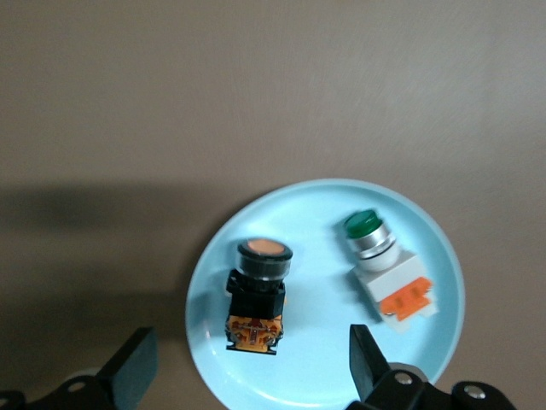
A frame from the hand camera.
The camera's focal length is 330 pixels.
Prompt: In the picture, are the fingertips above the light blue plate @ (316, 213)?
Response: no

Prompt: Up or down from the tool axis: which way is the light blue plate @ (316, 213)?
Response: up

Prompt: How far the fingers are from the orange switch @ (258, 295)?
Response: 3.5cm

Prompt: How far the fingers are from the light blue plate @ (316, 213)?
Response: 8.7cm

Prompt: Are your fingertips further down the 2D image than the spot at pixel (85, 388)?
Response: no

